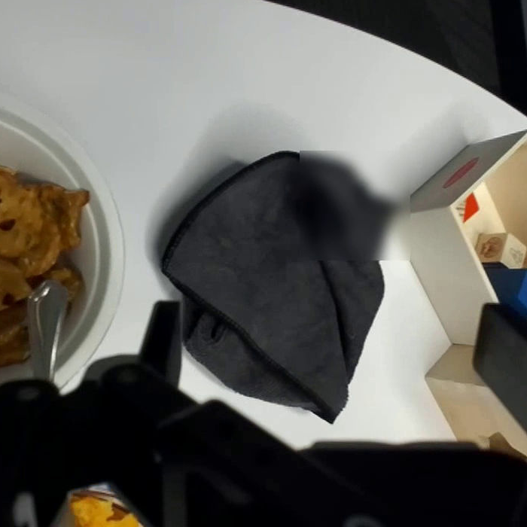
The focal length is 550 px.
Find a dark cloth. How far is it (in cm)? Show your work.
Location: (270, 266)
Edge pixels: (233, 389), (314, 157)
Apparent size = sqrt((314 - 233)^2 + (389 - 157)^2) = 246 px
Physical size: about 15.3 cm
Depth = focal length * physical size / apparent size = 550 * 15.3 / 246 = 34.2 cm
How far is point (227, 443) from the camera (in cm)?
8.7
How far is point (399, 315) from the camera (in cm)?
45.4
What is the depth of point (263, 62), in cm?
40.2
